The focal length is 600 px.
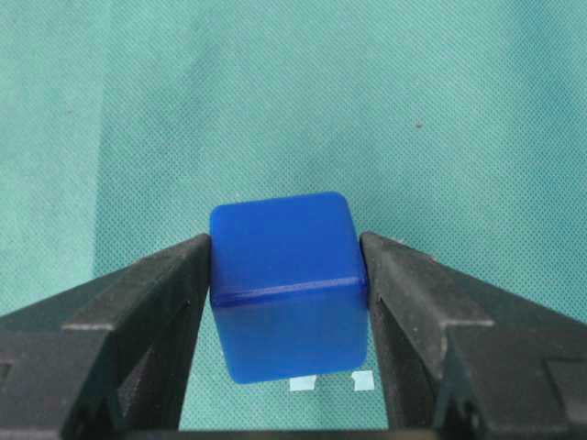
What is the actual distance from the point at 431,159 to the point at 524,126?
4.0 cm

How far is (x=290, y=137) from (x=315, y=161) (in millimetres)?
14

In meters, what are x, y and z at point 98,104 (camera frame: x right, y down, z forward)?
(-0.072, -0.047, 0.227)

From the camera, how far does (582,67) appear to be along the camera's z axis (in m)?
0.235

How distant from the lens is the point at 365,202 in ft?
0.735

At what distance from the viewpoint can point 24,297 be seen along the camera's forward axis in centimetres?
21.2

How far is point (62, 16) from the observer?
241 millimetres

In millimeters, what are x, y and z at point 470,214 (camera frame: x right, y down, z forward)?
(68, -5, 224)

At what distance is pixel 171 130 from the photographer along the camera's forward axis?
0.225 m

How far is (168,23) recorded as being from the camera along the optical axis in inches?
9.25

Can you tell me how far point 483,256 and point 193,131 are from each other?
0.118 meters

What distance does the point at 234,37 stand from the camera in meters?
0.234

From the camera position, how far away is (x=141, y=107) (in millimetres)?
227

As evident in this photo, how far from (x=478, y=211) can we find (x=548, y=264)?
3.2cm
